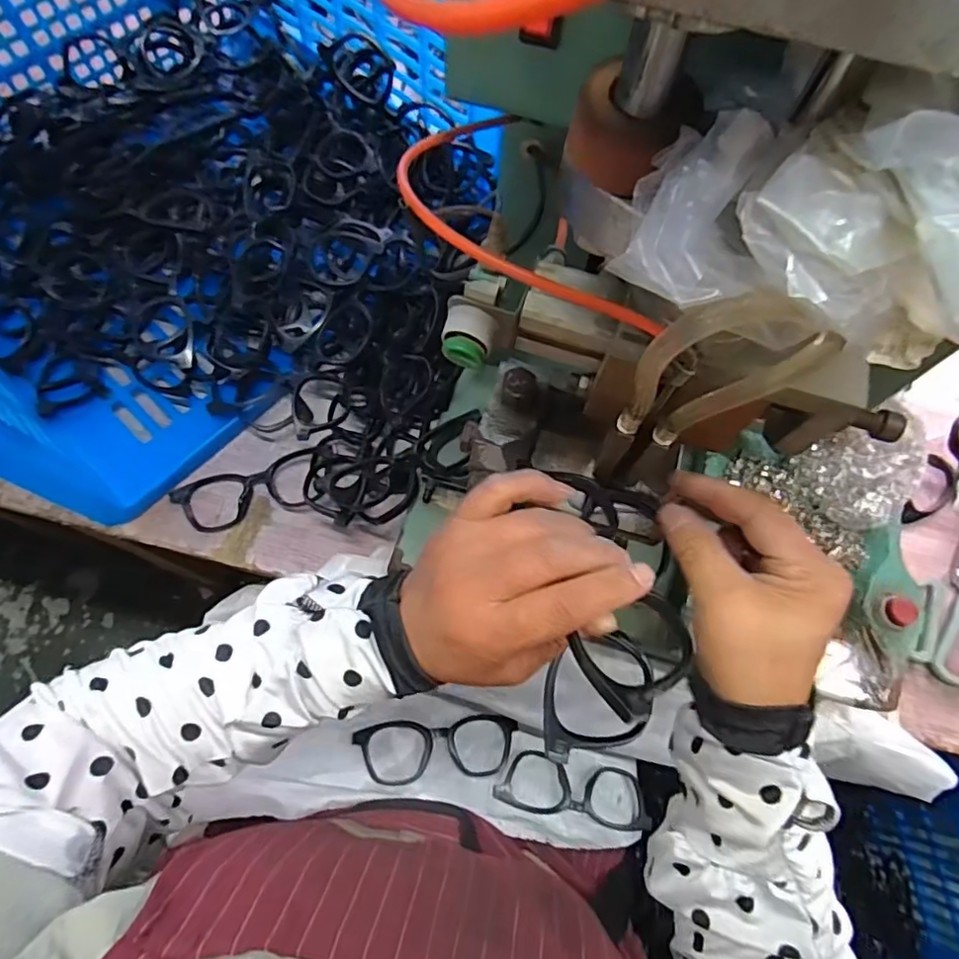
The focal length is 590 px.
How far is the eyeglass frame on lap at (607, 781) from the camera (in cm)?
51.7
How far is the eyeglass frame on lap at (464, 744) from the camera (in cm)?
49.6
